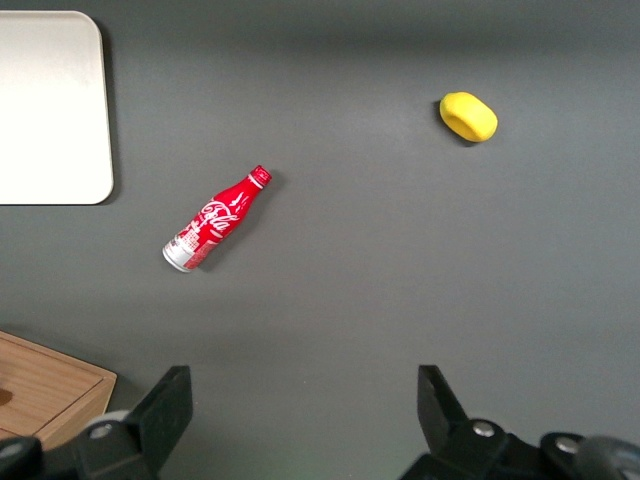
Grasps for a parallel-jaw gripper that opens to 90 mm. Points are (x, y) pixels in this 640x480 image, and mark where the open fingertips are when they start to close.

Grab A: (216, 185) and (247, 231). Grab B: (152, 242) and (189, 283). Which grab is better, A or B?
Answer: A

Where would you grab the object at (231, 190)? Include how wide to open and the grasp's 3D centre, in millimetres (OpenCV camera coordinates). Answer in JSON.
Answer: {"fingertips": [[204, 199], [239, 235]], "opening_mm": 72, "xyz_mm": [-149, -34, 561]}

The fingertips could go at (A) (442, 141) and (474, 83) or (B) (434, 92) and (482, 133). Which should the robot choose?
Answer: A

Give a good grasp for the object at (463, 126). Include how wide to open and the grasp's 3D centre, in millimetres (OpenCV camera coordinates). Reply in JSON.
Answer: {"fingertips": [[451, 136], [481, 98]], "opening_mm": 64, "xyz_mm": [195, -170, 529]}

